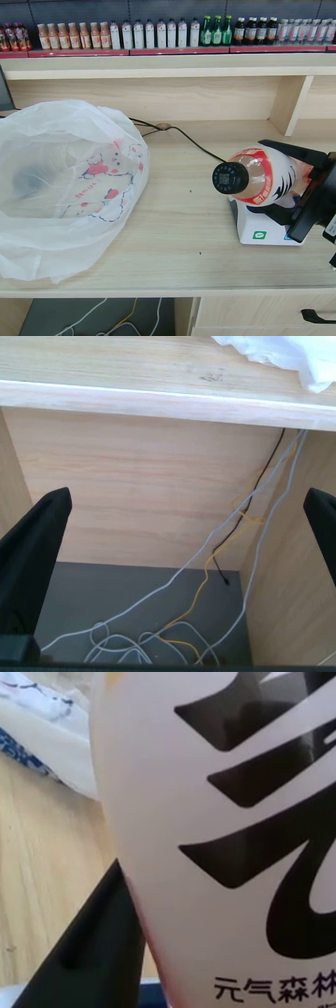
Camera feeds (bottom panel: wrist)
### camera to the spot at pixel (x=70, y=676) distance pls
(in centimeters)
43.7 cm

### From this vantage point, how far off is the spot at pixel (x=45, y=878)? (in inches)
9.9 in

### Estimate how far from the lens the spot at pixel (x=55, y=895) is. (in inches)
9.8 in

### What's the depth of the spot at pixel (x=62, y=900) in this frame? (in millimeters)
252 mm

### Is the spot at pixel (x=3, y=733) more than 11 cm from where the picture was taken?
Yes

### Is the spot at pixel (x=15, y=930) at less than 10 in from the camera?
Yes

